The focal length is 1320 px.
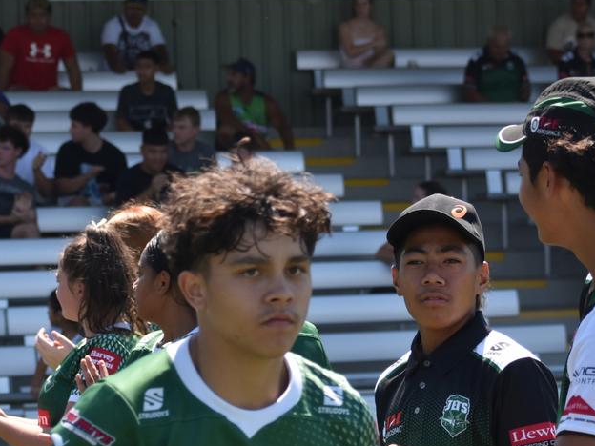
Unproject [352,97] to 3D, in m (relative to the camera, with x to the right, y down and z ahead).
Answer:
(0.60, -1.37, 14.39)

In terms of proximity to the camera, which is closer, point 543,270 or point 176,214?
point 176,214

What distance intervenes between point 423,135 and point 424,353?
985cm

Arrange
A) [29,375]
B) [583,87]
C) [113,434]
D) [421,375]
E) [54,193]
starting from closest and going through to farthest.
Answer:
[113,434], [583,87], [421,375], [29,375], [54,193]

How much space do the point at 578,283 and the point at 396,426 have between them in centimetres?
909

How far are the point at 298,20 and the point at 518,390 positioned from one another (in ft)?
41.7

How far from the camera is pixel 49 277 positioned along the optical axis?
1024 cm

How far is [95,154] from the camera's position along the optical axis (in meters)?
11.6

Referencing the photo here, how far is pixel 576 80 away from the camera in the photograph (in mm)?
2803

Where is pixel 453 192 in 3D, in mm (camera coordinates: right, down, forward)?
(1587, -306, 13379)

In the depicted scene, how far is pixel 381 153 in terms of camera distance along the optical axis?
14432 mm

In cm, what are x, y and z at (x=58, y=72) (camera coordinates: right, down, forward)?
(-254, -160, 1412)

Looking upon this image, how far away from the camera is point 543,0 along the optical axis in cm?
1596

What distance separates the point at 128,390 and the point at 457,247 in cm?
129

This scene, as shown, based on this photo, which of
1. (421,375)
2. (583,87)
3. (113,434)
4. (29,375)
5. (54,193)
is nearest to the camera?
(113,434)

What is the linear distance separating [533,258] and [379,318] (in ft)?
9.83

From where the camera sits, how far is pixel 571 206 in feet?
9.13

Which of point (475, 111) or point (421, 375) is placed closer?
point (421, 375)

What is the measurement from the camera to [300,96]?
606 inches

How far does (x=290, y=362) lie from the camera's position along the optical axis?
2.62 metres

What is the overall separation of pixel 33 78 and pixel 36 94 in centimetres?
34

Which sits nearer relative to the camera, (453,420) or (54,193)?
(453,420)

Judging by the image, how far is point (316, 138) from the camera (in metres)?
14.9
